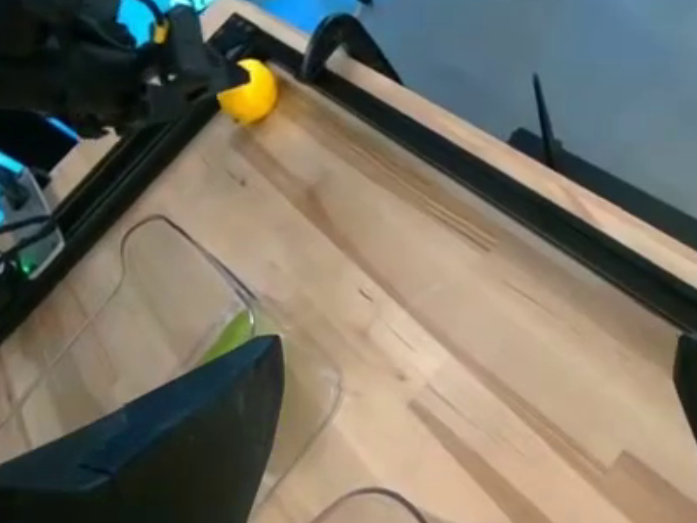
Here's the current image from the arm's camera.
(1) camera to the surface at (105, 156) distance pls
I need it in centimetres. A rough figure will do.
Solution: 68 centimetres
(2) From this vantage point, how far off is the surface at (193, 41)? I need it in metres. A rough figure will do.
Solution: 0.42 metres
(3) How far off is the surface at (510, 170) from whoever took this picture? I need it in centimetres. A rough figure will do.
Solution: 39 centimetres
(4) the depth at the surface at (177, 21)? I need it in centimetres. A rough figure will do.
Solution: 41 centimetres
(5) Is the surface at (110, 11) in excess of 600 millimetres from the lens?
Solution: no
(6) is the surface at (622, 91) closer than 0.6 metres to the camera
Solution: no
